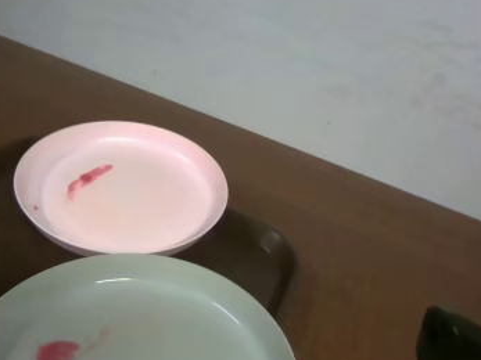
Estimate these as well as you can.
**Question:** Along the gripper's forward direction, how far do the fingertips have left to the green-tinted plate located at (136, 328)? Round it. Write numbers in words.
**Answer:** Fifteen centimetres.

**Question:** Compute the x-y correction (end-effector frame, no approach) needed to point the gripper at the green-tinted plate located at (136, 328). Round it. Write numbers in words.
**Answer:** Four centimetres left and fifteen centimetres down.

